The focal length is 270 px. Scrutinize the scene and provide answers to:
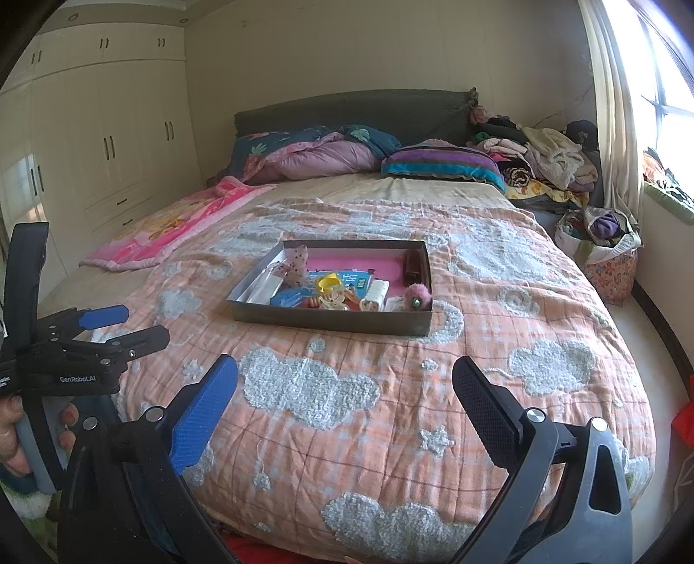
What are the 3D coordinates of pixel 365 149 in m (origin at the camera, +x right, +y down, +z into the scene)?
(0.109, -0.738, 1.330)

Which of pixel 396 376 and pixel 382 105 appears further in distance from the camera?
pixel 382 105

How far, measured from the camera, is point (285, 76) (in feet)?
6.18

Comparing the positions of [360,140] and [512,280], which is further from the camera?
[360,140]

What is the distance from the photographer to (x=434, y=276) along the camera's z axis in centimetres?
45.2

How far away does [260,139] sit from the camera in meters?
1.39

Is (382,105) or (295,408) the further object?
(382,105)

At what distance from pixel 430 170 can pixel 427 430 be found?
1208 mm

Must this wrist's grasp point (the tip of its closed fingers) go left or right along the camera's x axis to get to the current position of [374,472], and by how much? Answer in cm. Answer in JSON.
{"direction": "right", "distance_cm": 2.6}

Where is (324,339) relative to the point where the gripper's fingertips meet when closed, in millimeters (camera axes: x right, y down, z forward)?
(-29, 37, 219)

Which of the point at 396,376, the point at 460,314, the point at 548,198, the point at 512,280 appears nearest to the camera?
the point at 396,376

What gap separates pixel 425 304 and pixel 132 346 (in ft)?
1.04

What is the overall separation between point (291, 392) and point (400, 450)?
0.453 ft

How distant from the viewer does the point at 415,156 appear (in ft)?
3.88

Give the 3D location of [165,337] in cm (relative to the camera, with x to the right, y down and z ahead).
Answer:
(-13.3, 3.9, 16.1)

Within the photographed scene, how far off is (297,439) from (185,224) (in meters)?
0.91

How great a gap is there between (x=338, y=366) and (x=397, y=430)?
0.362 ft

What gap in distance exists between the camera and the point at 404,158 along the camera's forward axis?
1208mm

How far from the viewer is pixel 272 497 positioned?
191 mm

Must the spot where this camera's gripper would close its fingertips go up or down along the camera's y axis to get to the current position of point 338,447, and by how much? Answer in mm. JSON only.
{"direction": "down", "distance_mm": 123}

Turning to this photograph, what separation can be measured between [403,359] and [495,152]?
1.61 metres

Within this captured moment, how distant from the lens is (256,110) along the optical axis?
203.1cm

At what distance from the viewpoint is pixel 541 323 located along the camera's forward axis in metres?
0.32

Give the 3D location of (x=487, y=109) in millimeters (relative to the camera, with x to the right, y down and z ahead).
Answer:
(1198, -1472, 1639)

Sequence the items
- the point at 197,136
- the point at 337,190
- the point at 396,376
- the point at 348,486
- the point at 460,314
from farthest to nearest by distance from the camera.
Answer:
1. the point at 197,136
2. the point at 337,190
3. the point at 460,314
4. the point at 396,376
5. the point at 348,486

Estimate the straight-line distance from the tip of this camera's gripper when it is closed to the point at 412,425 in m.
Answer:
0.16

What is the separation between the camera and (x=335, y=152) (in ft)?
4.44
